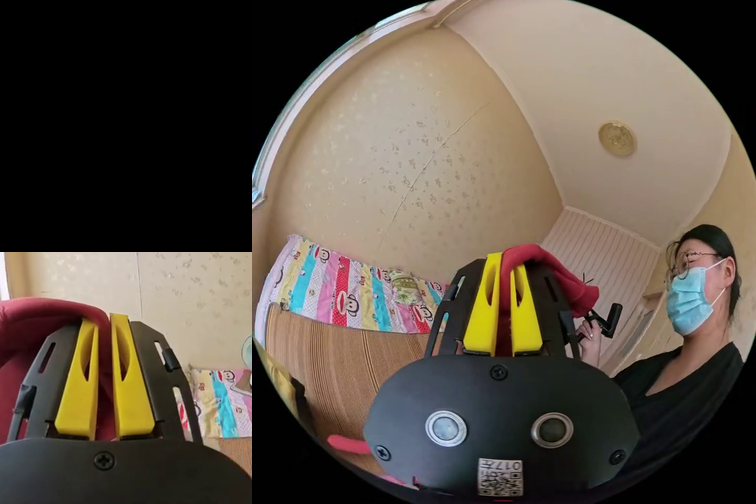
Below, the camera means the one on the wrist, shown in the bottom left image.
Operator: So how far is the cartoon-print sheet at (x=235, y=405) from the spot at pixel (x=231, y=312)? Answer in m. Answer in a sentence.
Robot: As the crow flies, the cartoon-print sheet at (x=235, y=405) to the spot at pixel (x=231, y=312) is 0.83 meters.
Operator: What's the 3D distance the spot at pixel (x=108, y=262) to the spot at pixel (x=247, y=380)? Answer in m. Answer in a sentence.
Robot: From the spot at pixel (x=108, y=262) to the spot at pixel (x=247, y=380) it is 1.83 meters.
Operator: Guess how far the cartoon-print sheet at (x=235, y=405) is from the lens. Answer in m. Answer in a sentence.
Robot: The distance from the camera to the cartoon-print sheet at (x=235, y=405) is 1.50 meters.
